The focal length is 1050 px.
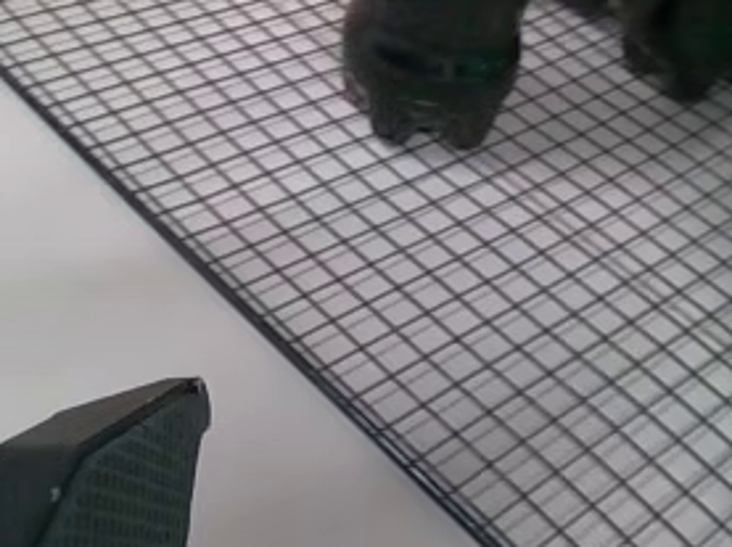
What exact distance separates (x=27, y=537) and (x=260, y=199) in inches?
10.36

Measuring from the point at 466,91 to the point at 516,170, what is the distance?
0.03 metres

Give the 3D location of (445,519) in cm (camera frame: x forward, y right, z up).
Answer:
(24.6, 1.9, -5.9)

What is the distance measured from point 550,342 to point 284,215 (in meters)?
0.09

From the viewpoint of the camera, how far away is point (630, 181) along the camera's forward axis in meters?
0.37

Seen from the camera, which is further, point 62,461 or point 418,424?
point 418,424

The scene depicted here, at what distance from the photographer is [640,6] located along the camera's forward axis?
0.40m

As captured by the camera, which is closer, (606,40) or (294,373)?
(294,373)

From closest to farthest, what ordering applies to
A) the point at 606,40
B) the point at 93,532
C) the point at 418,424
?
the point at 93,532 → the point at 418,424 → the point at 606,40

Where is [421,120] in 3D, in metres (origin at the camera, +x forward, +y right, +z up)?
(0.359, 0.019, 0.052)

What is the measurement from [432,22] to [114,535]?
0.929 ft

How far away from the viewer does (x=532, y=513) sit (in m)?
0.25

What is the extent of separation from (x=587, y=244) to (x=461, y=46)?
77 mm

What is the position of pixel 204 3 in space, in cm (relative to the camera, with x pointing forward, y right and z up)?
(41.5, -6.1, 10.2)

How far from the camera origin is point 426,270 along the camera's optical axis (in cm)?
31.4

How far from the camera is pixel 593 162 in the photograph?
0.37 metres

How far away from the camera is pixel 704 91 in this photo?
0.41 metres

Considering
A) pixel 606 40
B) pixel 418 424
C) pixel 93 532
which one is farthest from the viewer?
pixel 606 40

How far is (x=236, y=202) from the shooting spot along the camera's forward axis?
327mm

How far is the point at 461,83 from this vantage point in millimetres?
353

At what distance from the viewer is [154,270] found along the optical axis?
0.30 metres

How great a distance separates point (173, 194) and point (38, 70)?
7.9 cm
